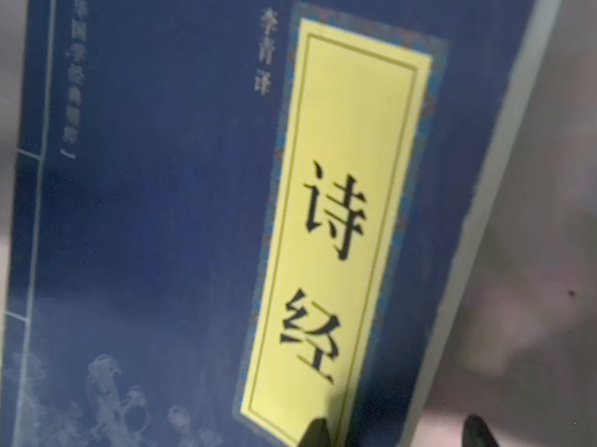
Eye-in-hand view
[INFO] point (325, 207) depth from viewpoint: 89 mm.
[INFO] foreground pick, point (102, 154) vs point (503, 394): Point (503, 394).
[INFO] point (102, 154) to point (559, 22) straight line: 115 mm.
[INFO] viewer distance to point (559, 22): 75 mm.
